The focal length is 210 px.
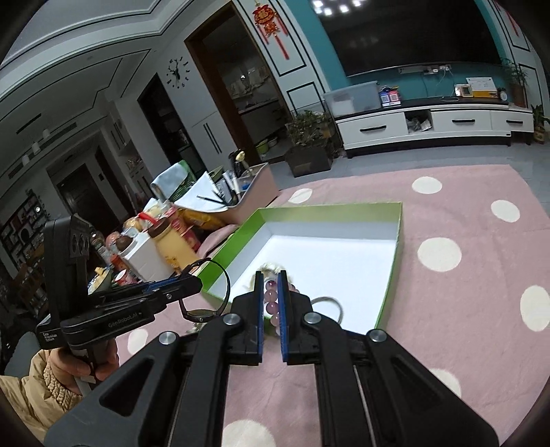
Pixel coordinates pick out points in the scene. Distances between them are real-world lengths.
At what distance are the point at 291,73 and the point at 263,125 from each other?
165.1cm

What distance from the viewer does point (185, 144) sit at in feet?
12.730

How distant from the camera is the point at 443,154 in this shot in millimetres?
1179

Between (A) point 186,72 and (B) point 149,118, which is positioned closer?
(A) point 186,72

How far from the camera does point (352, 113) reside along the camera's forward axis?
4.951ft

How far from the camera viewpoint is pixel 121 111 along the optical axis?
264.6 cm

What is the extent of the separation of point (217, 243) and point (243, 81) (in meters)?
4.263

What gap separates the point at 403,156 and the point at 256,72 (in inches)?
133.38

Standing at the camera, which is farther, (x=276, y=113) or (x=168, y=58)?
(x=276, y=113)

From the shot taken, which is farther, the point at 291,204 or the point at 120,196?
the point at 120,196

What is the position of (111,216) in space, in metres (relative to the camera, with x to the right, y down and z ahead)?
(-3.632, -0.157, 3.768)

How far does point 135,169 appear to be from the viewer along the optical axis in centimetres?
349.4

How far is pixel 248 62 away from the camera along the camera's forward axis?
3296 mm

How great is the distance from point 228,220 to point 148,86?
3.620m

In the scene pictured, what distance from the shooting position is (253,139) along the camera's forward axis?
314.9 centimetres

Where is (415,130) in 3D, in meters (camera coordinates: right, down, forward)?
(1.187, -0.772, 1.330)

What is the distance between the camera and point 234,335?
0.236 ft
